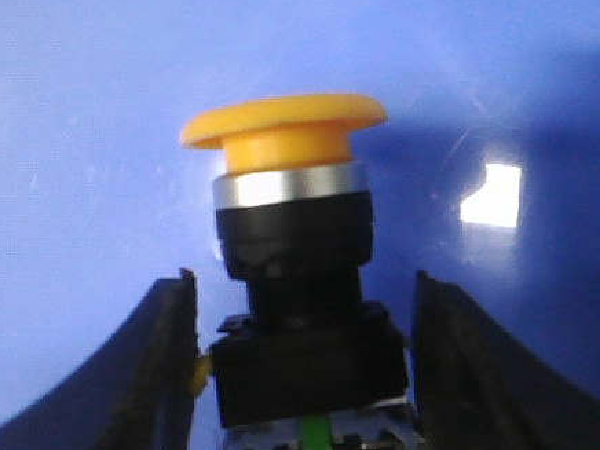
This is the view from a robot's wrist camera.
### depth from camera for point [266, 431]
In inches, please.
4.5 inches.

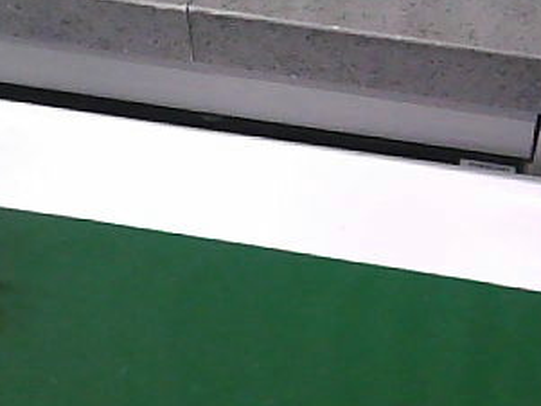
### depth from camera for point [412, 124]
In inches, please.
23.4 inches.

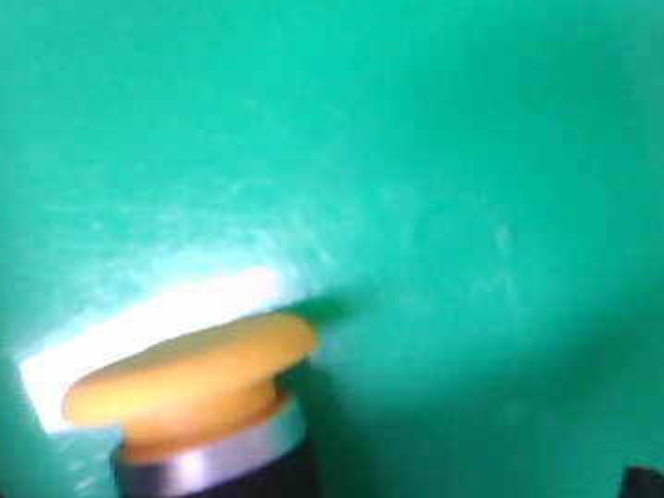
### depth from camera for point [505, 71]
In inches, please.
6.1 inches.

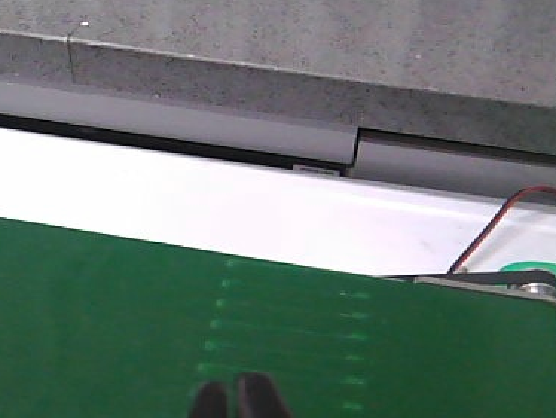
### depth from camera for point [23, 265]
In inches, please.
15.6 inches.

